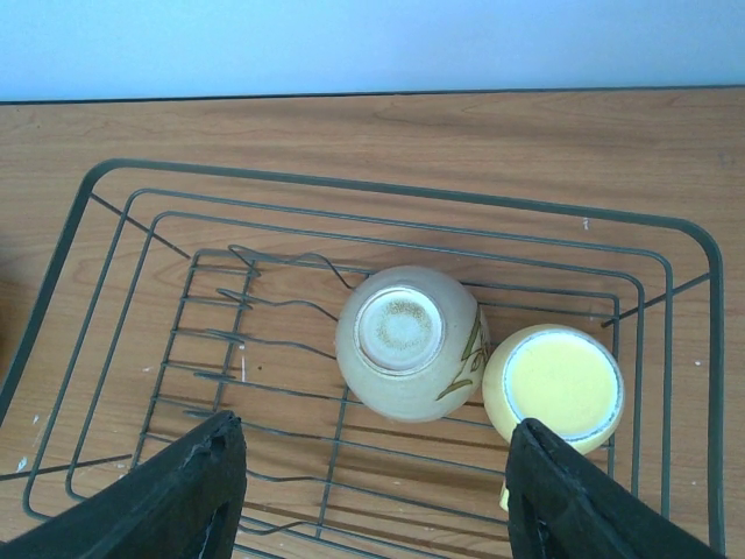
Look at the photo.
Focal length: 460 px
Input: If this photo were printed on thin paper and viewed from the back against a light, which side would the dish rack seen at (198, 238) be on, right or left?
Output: right
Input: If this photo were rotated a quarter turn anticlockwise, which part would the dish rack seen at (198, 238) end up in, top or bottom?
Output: bottom
